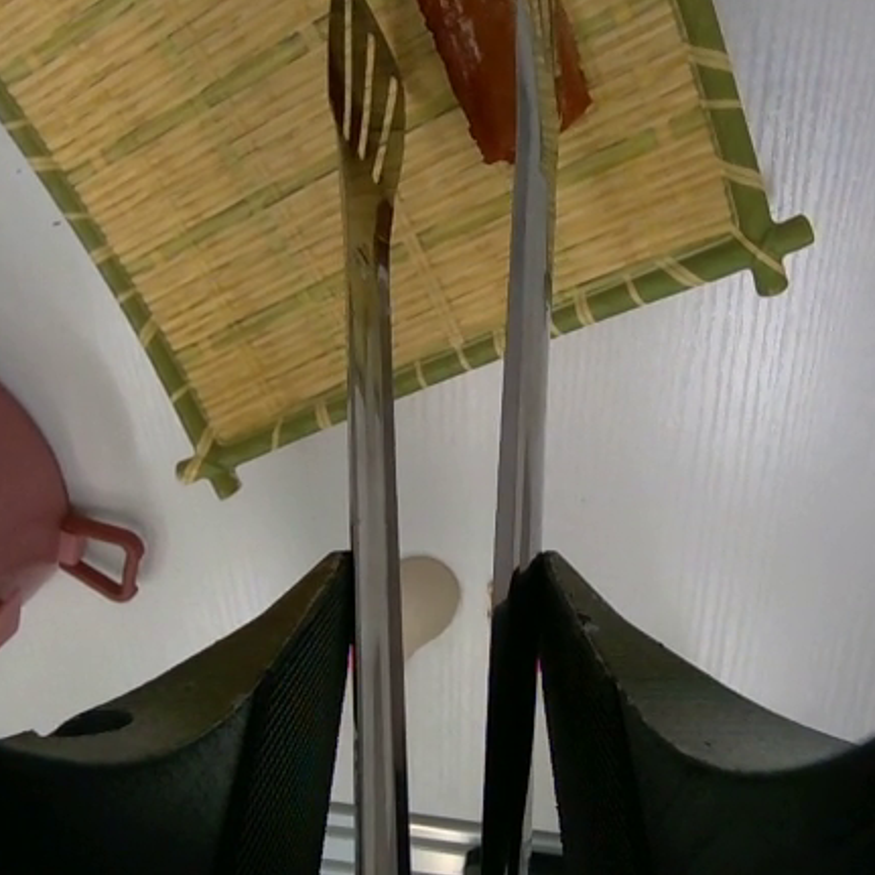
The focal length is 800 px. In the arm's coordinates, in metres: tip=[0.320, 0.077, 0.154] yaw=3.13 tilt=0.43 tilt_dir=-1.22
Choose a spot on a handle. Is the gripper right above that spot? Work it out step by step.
Handle: at (80, 530)
Where the gripper would land: (508, 336)
Error right in the picture: about -0.180 m
Error up in the picture: about -0.101 m
Picture right, in the arm's axes = (cos(yaw), sin(yaw)) = (cos(3.13), sin(3.13)) = (-1.000, 0.012)
Picture up, in the arm's axes = (-sin(yaw), cos(yaw)) = (-0.012, -1.000)
Move = error right * picture right + error up * picture up = -0.180 * (-1.000, 0.012) + (-0.101) * (-0.012, -1.000) = (0.181, 0.099) m
Target = tip + move = (0.320, 0.077) + (0.181, 0.099) = (0.501, 0.176) m
Distance to move = sqrt(0.181^2 + 0.099^2) = 0.206 m
Lined up (within 0.02 m)? 0.206 >= 0.02, so no
